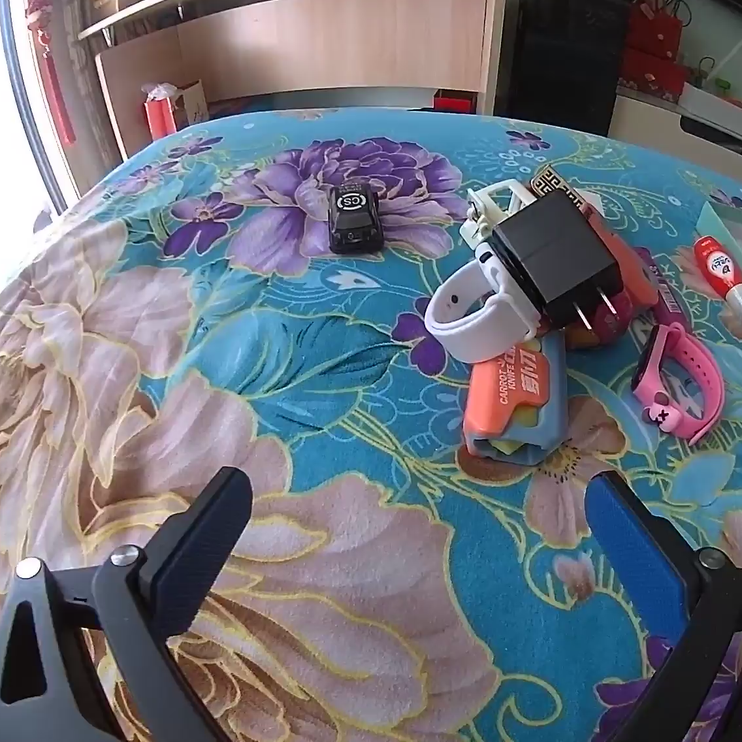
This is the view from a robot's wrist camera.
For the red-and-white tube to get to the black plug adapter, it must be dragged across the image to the left.
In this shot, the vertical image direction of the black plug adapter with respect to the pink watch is up.
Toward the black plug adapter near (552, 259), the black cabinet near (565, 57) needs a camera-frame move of 39.8cm left, 86.2cm down and 75.1cm back.
